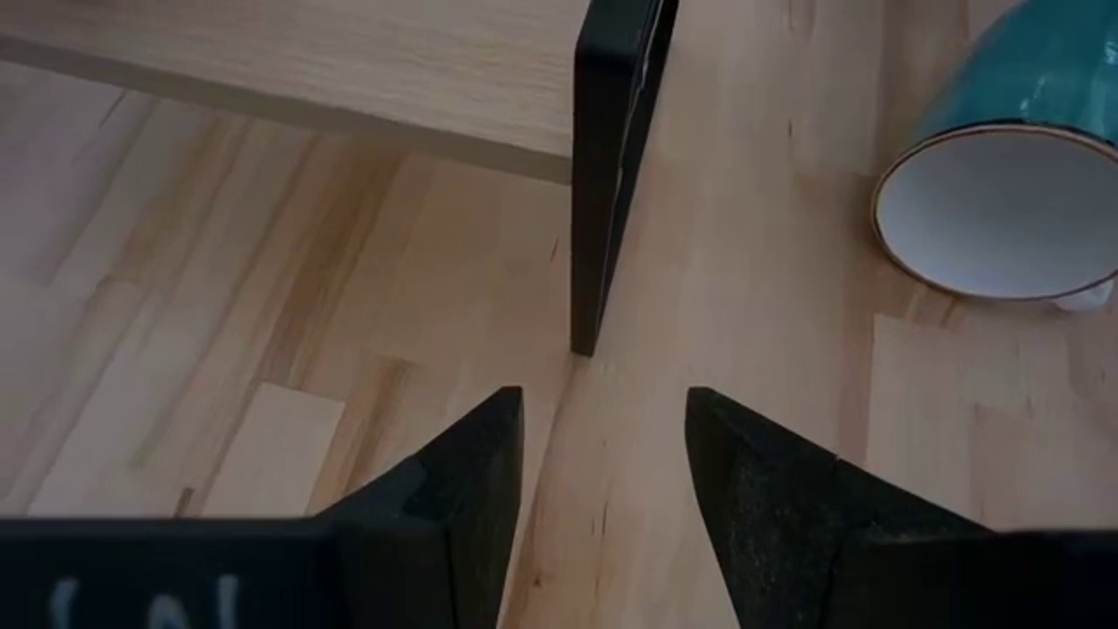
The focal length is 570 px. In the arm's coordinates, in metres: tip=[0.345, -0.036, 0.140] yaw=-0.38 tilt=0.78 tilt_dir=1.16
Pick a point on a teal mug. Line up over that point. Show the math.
Teal mug: at (996, 198)
Where the gripper would land: (578, 509)
Offset right in the image ≈ 0.172 m
Offset up in the image ≈ 0.116 m
Image right, in the arm's axes = (cos(yaw), sin(yaw)) = (cos(-0.38), sin(-0.38)) = (0.929, -0.371)
Image up, in the arm's axes = (-sin(yaw), cos(yaw)) = (0.371, 0.929)
Move = offset right × image right + offset up × image up = 0.172 × (0.929, -0.371) + 0.116 × (0.371, 0.929) = (0.203, 0.044) m
Goal = tip + move = (0.345, -0.036) + (0.203, 0.044) = (0.548, 0.008) m
Length of the move = √(0.203² + 0.044²) = 0.208 m
Lined up to begin with (within 0.02 m)? 0.208 ≥ 0.02, so no
